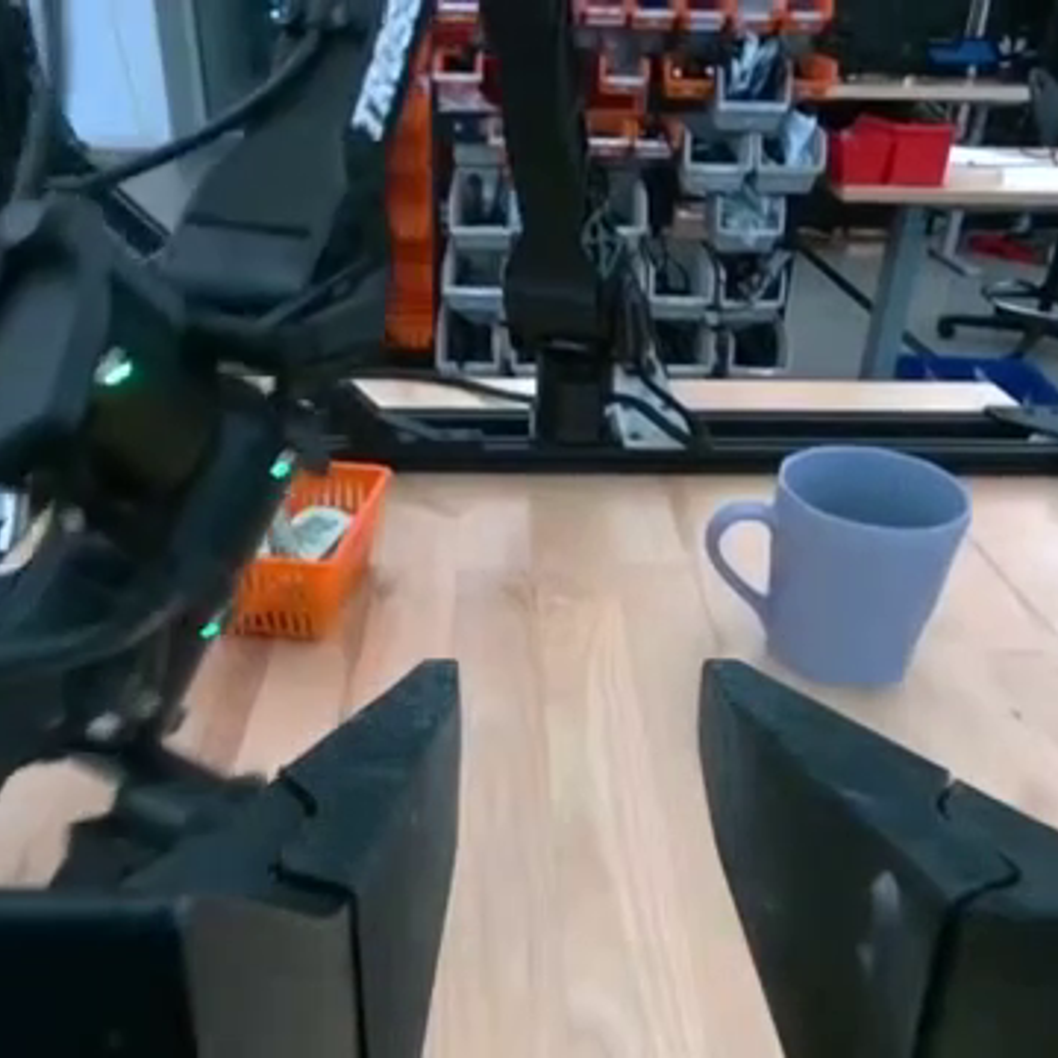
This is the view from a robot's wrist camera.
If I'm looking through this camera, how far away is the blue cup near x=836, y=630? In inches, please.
17.8in
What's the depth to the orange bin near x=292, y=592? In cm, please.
48.5cm
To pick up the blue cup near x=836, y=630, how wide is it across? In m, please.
0.104m
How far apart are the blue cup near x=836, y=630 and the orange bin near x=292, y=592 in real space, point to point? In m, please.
0.268m
